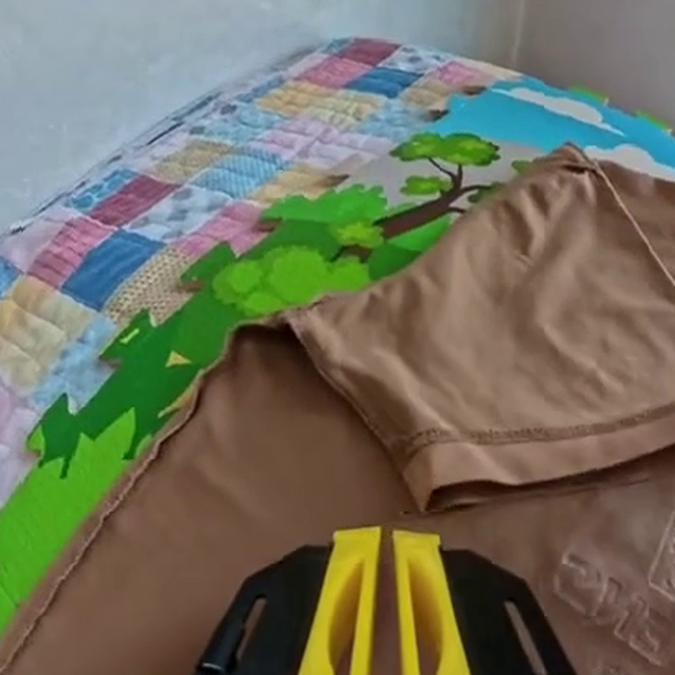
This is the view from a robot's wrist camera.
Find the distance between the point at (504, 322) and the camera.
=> about 26.1 centimeters
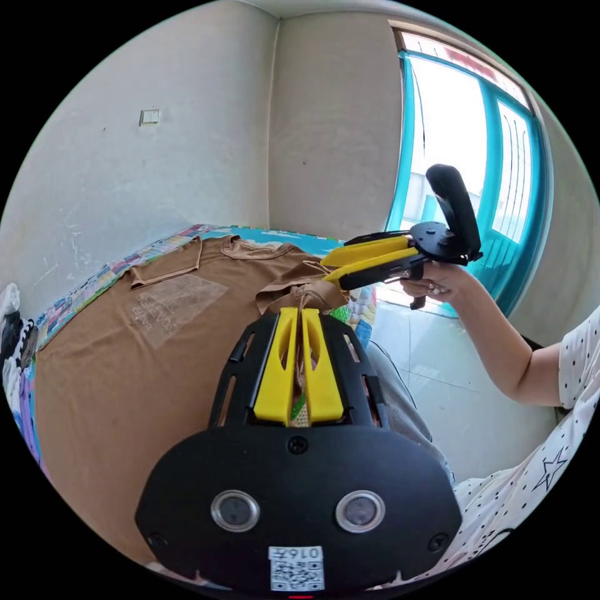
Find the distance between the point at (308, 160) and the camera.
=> about 111.1 centimeters
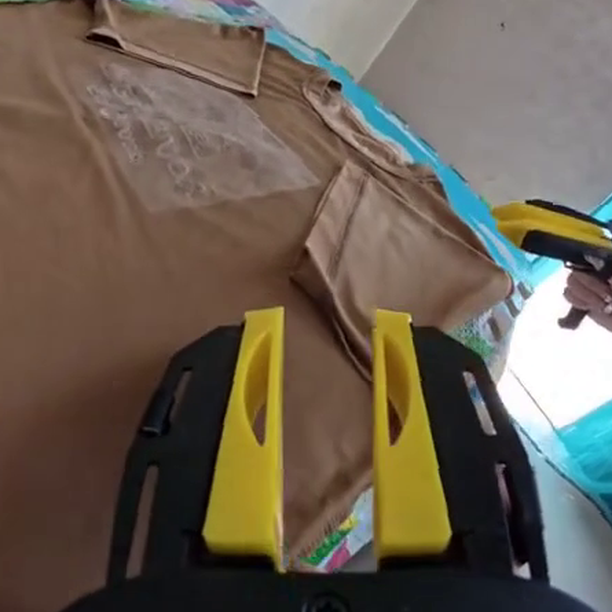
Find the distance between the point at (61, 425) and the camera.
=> about 14.9 centimeters
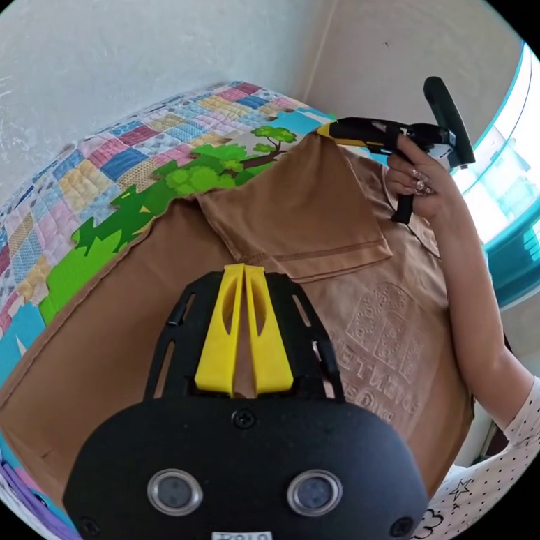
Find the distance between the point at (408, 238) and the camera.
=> about 27.2 centimeters
